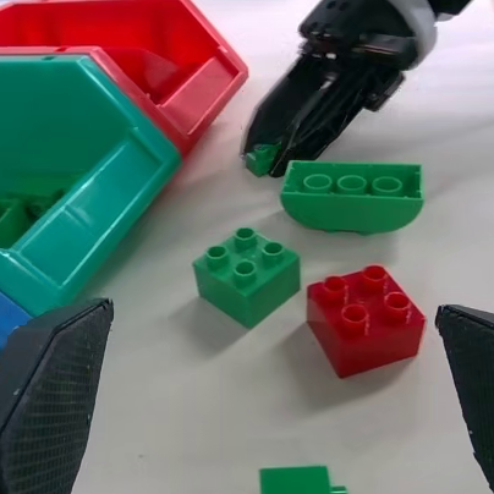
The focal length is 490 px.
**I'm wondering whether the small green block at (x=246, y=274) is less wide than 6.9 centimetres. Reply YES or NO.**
YES

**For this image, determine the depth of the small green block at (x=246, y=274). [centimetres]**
19.7

